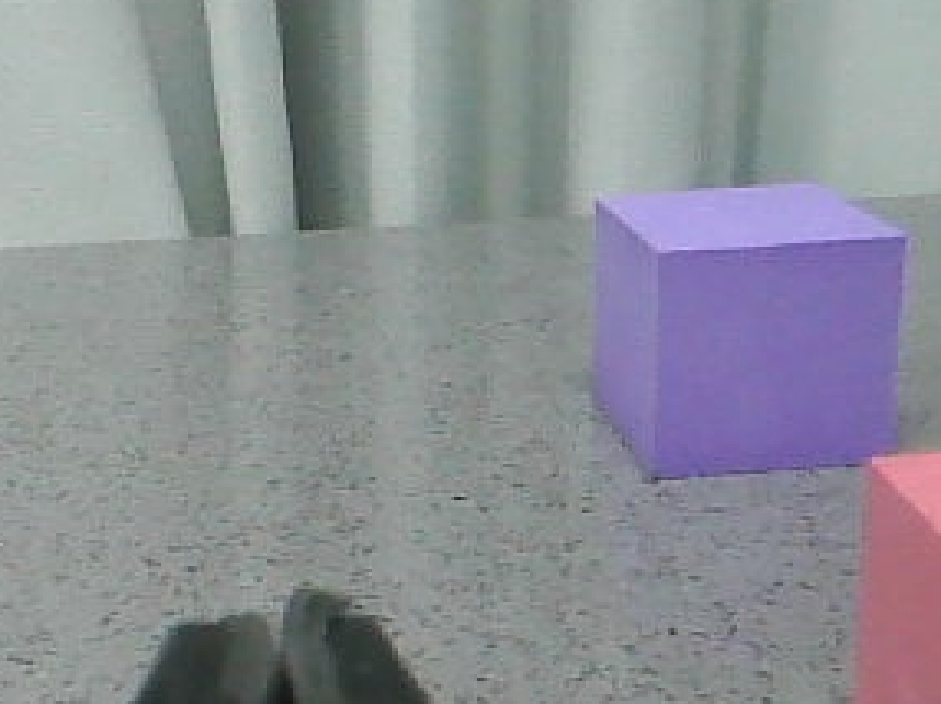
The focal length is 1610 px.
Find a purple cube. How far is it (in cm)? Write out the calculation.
Position in the image: (745, 301)
Edge pixels: (597, 330), (899, 330)
Size in pixels = 899 - 597 = 302 px
True size ≈ 7.8 cm
Distance = focal length * true size / size in pixels = 1610 * 7.8 / 302 = 41.6 cm
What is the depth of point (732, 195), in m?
0.437
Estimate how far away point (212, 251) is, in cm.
63.8
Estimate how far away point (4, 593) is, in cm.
36.9
